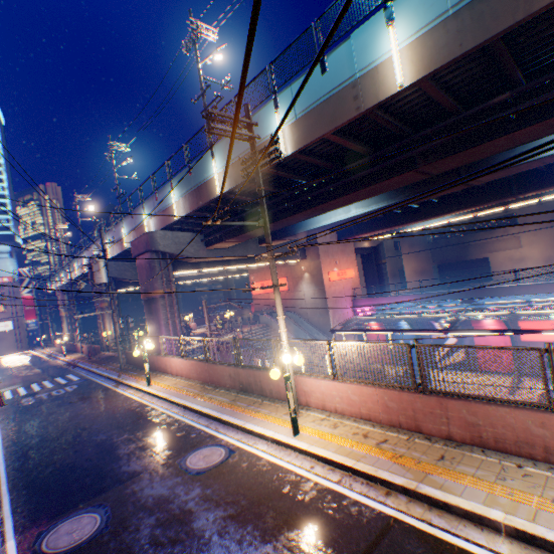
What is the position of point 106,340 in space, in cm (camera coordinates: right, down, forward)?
(-1724, 639, 3198)

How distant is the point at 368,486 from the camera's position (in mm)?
6595

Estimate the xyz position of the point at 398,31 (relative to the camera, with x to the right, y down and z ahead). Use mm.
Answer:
(3554, -7181, 9580)

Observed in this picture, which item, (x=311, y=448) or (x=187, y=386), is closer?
(x=311, y=448)

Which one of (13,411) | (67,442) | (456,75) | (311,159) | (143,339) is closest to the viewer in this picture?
(456,75)

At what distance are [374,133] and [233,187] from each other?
696 centimetres

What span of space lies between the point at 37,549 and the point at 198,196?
52.3 feet

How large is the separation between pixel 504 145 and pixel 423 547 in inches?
500

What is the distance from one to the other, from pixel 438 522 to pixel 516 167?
52.9 feet

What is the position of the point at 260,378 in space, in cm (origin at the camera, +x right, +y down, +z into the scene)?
(-62, 389, 1226)

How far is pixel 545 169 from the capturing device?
22.9 metres

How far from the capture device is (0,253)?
2944 inches

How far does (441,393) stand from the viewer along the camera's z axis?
740cm

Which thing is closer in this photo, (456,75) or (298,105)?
(456,75)

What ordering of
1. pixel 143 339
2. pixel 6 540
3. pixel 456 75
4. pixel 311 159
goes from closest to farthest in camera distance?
1. pixel 6 540
2. pixel 456 75
3. pixel 311 159
4. pixel 143 339

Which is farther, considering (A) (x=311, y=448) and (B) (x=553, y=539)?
(A) (x=311, y=448)

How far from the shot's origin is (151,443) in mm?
10147

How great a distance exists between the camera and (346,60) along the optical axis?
1089 centimetres

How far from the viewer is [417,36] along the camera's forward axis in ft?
30.3

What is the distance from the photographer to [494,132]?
1106 centimetres

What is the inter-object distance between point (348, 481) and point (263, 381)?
568 centimetres

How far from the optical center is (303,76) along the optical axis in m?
12.3

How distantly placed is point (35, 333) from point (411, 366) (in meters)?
67.6
